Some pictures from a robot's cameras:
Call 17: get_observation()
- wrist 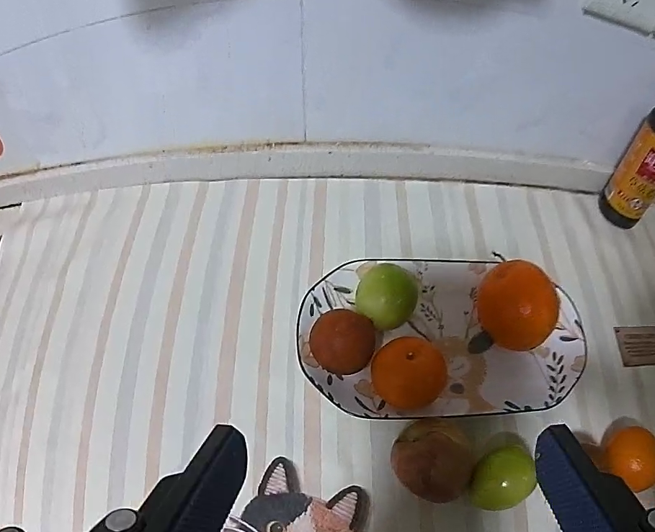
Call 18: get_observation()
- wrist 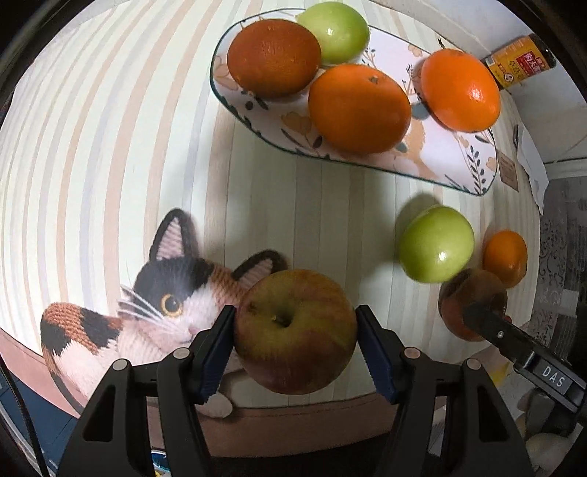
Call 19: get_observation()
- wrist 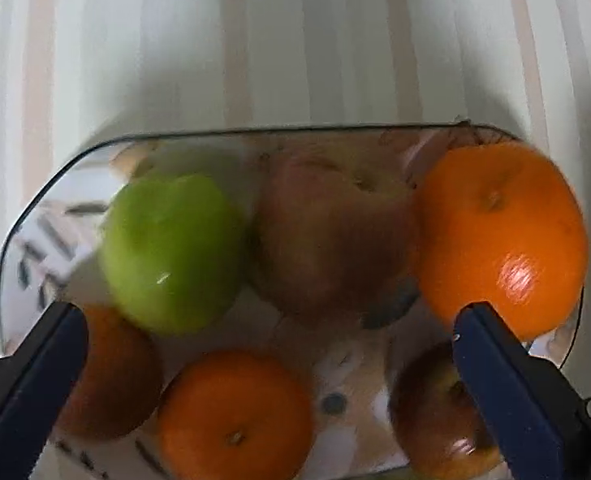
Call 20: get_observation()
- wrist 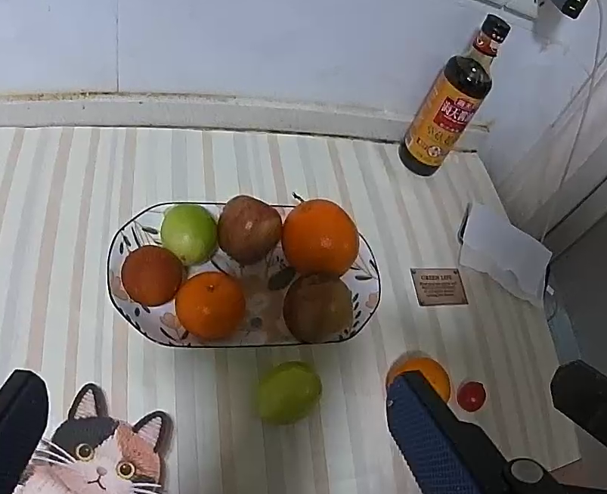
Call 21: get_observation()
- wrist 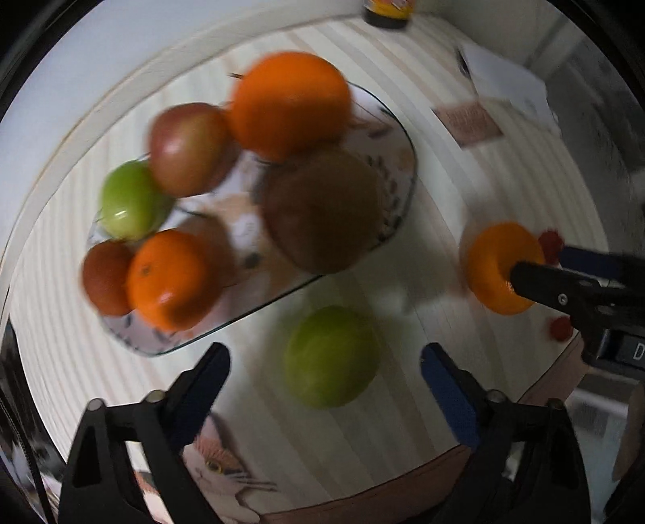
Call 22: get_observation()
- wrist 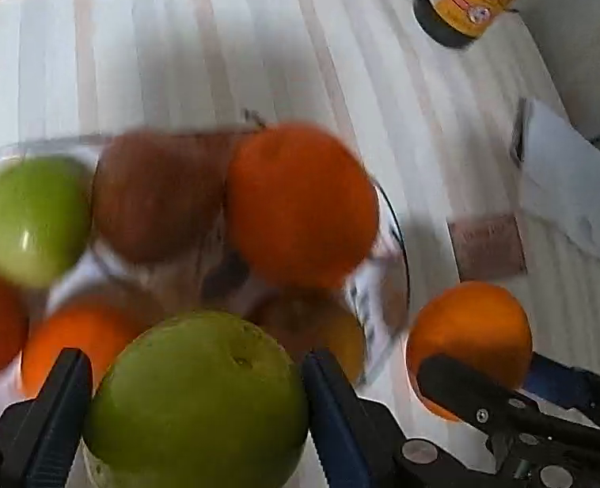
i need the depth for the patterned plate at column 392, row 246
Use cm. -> About 28.0cm from the camera.
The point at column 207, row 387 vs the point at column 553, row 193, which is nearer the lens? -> Going with the point at column 207, row 387.
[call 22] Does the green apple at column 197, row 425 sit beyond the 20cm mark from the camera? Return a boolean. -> False
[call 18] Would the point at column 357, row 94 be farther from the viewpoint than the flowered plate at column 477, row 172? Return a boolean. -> False
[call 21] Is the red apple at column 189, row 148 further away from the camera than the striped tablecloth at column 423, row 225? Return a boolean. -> False
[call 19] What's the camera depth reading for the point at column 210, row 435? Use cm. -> It's 16.8cm away.
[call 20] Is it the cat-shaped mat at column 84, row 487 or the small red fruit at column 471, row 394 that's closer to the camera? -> The cat-shaped mat.
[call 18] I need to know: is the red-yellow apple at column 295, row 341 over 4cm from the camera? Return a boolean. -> True
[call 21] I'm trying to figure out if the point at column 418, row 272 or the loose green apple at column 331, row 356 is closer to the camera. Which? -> Going with the loose green apple at column 331, row 356.
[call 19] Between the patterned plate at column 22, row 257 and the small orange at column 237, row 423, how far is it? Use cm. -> Close to 10.6cm.
